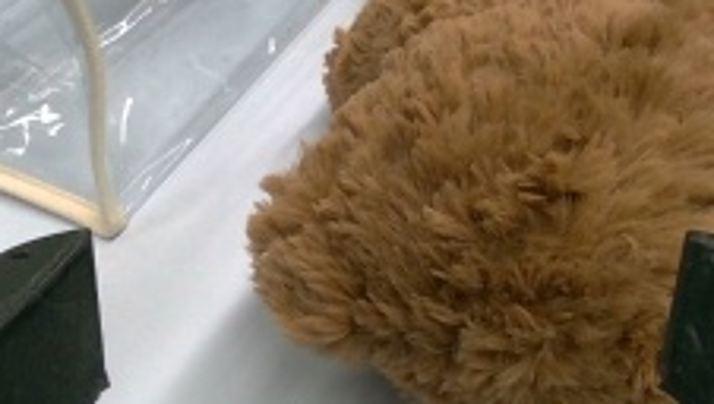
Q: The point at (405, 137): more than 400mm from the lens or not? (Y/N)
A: N.
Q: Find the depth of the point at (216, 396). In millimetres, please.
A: 234mm.
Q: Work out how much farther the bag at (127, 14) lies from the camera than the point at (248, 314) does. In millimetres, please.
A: 137mm.
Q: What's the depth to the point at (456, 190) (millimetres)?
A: 152mm.
